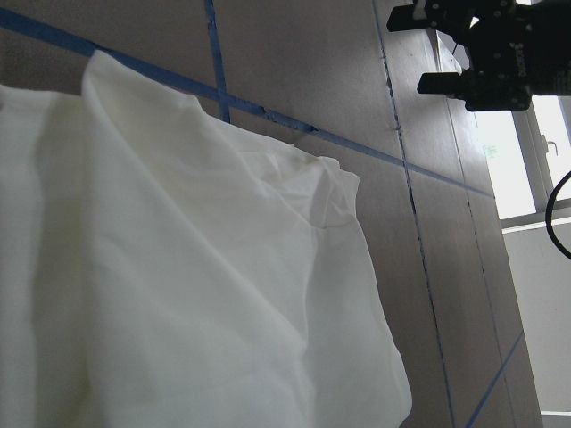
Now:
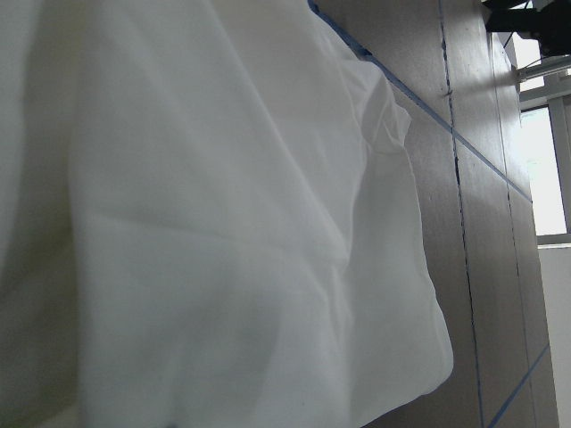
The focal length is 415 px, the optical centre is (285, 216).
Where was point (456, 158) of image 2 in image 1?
[410, 188]
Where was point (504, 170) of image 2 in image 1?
[462, 178]
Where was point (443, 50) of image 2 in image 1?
[389, 88]
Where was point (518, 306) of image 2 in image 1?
[486, 306]
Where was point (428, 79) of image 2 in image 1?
[376, 125]
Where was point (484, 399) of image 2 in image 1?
[456, 409]
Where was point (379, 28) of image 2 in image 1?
[323, 98]
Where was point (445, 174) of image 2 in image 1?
[400, 209]
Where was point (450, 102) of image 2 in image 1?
[399, 136]
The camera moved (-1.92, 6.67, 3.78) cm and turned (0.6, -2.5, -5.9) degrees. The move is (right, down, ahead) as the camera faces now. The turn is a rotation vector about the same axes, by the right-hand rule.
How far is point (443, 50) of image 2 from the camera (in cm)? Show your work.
Same point in image 1: (389, 88)
Lens distortion: small
Corrected for the turn = (389, 88) rotated by (-0.6, 2.5, 5.9) degrees = (421, 104)
Parallax in y = 104 − 50 = 54 px
Pixels from centre = 104 − 216 = -112 px
Depth = (focal length × move down − pixels from centre × move ahead) / parallax = (415 × 6.67 − (-112) × 3.78) / 54 = (2768.05 − (-423.36)) / 54 = 3191.41 / 54 = 59.1 cm
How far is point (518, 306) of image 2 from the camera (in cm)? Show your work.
Same point in image 1: (486, 306)
Lens distortion: small
Corrected for the turn = (486, 306) rotated by (-0.6, 2.5, 5.9) degrees = (498, 334)
Parallax in y = 334 − 306 = 28 px
Pixels from centre = 334 − 216 = 118 px
Depth = (focal length × move down − pixels from centre × move ahead) / parallax = (415 × 6.67 − 118 × 3.78) / 28 = (2768.05 − 446.04) / 28 = 2322.01 / 28 = 82.9 cm
